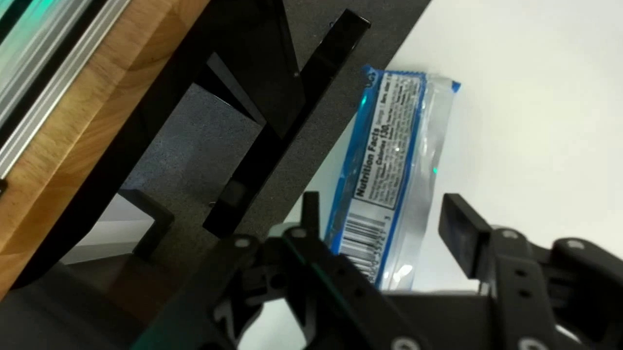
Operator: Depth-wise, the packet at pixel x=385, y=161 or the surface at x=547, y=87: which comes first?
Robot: packet at pixel x=385, y=161
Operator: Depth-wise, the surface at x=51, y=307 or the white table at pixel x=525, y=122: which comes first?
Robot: white table at pixel x=525, y=122
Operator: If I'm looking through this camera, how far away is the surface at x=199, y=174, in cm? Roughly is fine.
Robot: 96
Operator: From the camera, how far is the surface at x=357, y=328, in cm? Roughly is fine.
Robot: 7
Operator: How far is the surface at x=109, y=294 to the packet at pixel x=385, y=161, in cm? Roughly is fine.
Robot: 56
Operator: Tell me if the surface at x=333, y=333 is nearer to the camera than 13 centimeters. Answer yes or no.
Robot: Yes.
